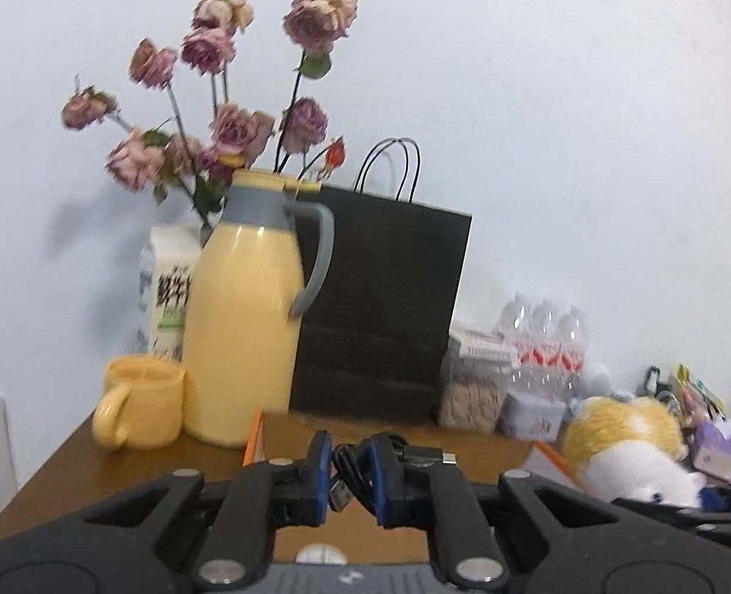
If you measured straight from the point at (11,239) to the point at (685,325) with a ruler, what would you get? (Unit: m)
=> About 1.458 m.
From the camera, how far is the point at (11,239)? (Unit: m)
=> About 0.631 m.
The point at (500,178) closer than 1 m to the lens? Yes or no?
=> Yes.
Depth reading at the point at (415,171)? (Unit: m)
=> About 0.723 m.
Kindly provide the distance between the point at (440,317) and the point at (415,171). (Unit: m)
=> About 0.257 m.
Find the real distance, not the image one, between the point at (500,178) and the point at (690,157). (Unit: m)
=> About 0.539 m.
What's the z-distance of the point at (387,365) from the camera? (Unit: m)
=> About 0.642 m.
